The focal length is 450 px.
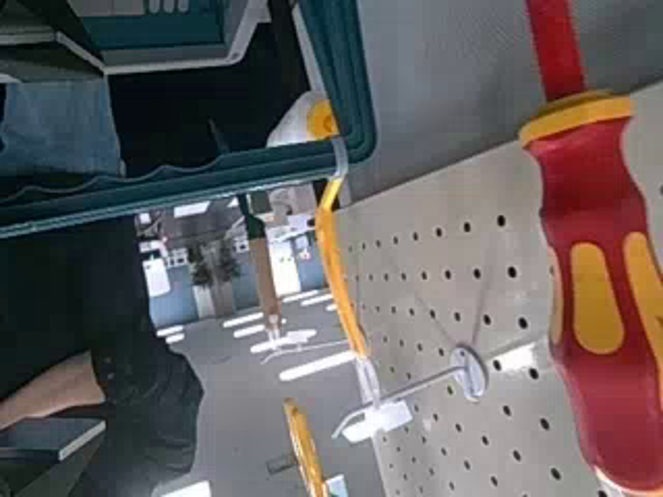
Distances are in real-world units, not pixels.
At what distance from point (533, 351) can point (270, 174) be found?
0.575 ft

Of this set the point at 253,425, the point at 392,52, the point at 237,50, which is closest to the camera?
the point at 237,50

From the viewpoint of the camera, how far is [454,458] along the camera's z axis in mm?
343

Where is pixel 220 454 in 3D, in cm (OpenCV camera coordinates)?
(-84.7, 157.6, 338.6)

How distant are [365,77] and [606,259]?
109mm

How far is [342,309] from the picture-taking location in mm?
268

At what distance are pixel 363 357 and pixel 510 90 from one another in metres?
0.182

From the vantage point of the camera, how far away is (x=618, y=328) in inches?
4.08

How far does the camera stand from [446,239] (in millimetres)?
295

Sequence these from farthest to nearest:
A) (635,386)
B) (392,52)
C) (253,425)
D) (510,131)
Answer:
1. (253,425)
2. (392,52)
3. (510,131)
4. (635,386)

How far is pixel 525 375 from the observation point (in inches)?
9.98

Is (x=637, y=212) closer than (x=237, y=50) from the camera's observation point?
Yes

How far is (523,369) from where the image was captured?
255 millimetres

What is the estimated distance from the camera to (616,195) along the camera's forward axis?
4.13 inches

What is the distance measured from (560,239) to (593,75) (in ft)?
0.494

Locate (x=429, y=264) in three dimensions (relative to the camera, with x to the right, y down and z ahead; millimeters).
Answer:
(69, 11, 318)

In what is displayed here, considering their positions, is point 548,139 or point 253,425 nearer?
point 548,139

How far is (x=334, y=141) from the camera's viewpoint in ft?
0.555

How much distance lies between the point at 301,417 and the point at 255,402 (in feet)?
11.255

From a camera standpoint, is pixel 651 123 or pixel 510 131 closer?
pixel 651 123

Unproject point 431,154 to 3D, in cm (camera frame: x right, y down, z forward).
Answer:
(7.7, -7.3, 34.8)

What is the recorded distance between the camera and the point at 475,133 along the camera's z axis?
29.9cm

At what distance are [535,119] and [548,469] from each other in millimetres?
223
